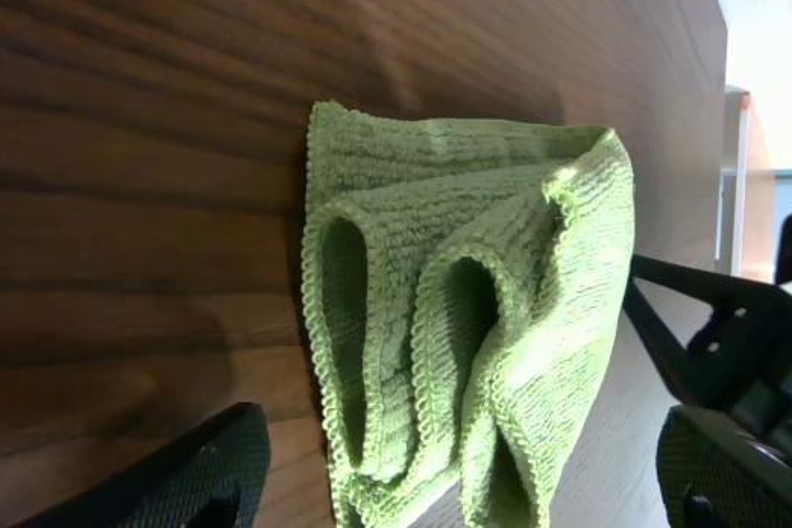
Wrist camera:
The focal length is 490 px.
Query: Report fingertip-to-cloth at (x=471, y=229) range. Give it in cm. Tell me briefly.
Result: Roughly 4.3 cm.
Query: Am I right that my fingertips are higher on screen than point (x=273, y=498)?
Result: Yes.
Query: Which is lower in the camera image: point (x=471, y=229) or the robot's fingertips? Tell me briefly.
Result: In the camera image, the robot's fingertips appear lower than point (x=471, y=229).
